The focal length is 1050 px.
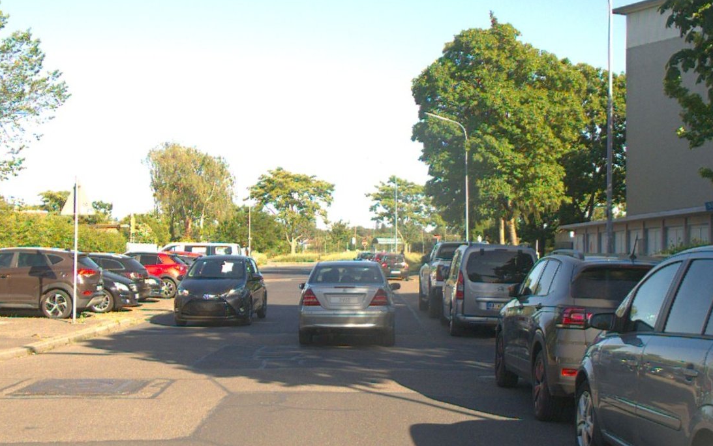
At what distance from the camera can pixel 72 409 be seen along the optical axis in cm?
1027

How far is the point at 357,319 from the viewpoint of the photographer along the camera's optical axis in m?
17.5

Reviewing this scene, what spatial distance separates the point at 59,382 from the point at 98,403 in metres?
1.69

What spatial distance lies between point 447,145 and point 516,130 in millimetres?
5453

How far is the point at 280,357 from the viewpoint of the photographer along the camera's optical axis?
16036 mm

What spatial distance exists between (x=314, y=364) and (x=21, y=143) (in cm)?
2102

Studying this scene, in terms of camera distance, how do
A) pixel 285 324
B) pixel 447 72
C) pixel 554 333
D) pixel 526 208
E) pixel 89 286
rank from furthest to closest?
pixel 526 208 > pixel 447 72 > pixel 89 286 > pixel 285 324 > pixel 554 333

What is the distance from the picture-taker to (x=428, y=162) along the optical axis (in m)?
62.7

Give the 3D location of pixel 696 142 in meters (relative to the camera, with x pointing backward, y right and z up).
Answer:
(-24.19, 7.55, 1.71)

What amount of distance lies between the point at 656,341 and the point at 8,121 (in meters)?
28.9

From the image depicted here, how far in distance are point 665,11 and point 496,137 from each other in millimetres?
45465

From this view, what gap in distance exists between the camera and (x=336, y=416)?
9.96 meters

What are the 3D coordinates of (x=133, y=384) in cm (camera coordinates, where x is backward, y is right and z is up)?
(-1243, -267, -185)

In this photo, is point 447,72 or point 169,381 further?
point 447,72

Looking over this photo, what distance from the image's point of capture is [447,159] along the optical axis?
203 ft

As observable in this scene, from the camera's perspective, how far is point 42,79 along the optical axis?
32.3 meters

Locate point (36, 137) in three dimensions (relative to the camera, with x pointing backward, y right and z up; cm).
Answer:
(-3271, -1012, 259)

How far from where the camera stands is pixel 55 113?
32.5m

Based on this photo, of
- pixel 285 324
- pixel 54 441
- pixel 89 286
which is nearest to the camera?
pixel 54 441

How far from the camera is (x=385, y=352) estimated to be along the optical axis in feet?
56.1

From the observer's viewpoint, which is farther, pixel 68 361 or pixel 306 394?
pixel 68 361

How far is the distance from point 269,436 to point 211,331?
12.7m

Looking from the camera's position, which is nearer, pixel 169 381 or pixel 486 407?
pixel 486 407
